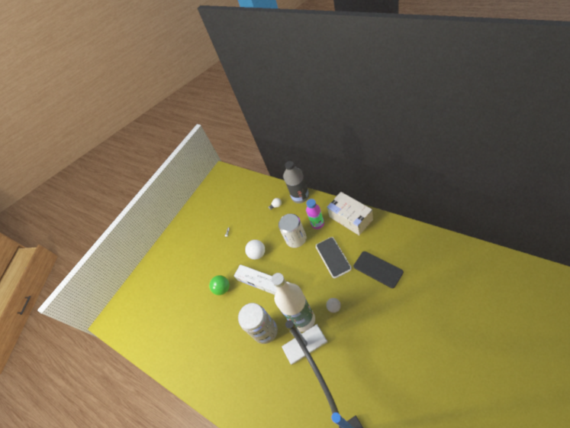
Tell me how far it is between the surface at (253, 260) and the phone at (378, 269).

About 427 mm

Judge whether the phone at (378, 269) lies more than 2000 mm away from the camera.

No

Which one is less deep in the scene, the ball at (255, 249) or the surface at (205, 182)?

The ball at (255, 249)

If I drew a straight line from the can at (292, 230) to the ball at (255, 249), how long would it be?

About 151 mm

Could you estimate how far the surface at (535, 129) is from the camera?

About 1013 mm

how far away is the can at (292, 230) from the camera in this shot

About 1177 mm

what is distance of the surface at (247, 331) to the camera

About 1007 mm

